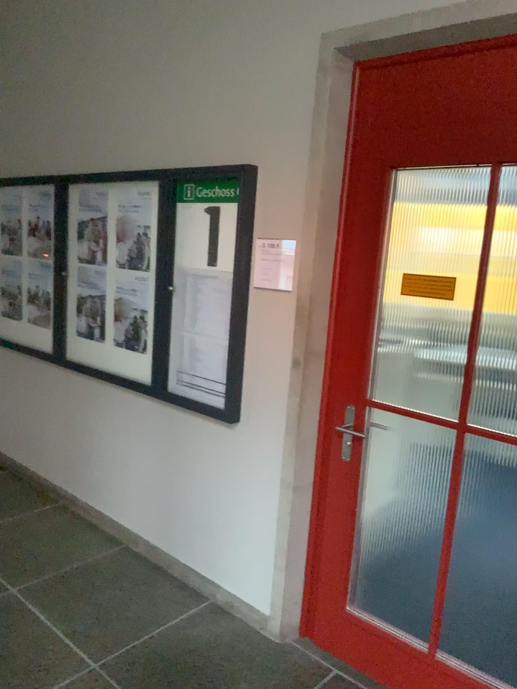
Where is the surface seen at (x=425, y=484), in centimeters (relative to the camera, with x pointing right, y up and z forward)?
(61, -54, 209)

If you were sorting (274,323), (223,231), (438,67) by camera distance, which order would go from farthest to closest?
(223,231)
(274,323)
(438,67)

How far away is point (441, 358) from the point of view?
2.01 meters

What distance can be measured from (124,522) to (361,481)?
1.57m

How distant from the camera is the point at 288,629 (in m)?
2.51

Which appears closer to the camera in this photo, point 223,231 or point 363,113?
point 363,113

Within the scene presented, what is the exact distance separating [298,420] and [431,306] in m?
0.69

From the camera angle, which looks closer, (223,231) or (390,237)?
(390,237)

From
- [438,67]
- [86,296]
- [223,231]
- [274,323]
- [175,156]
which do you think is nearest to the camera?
[438,67]

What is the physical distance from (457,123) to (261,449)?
1.50 m

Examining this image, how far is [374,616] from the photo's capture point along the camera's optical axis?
7.45 feet

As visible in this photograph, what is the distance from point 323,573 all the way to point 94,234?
215cm

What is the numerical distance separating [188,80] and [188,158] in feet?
1.16

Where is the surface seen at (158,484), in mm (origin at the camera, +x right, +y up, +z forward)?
(-518, -776, 3025)

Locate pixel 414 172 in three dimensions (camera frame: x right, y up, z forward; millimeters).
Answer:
(560, 587, 2051)

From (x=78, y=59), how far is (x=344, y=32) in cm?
184

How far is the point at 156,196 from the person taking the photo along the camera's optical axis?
2879 mm

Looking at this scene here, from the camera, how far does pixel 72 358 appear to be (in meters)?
3.47

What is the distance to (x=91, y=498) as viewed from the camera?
3.49m

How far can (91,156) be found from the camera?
3.23 meters

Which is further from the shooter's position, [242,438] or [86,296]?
[86,296]

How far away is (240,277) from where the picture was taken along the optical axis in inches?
99.4

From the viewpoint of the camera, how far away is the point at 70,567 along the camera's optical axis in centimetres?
289
